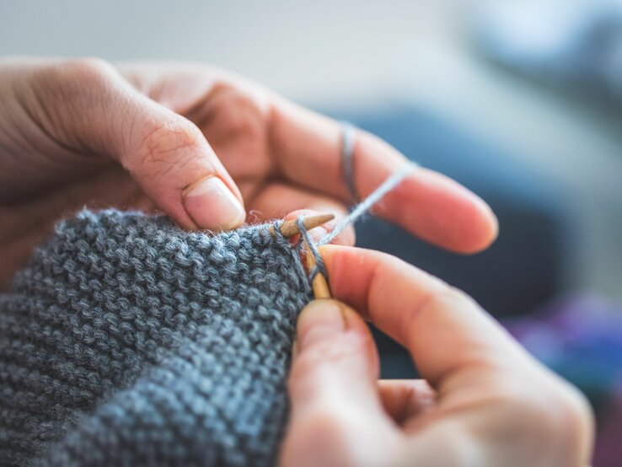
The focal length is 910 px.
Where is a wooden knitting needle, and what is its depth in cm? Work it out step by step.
Pixel: (309, 255)
Opposite edges: (297, 219), (324, 297)
Apparent size = √((324 − 297)² + (297 − 219)²) = 83 px
Physical size ≈ 2.1 cm
Depth = focal length × physical size ÷ apparent size = 910 × 2.1 ÷ 83 = 23.0 cm
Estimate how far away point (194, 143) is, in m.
0.253
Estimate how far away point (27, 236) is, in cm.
30.7
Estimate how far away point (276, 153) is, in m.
0.319
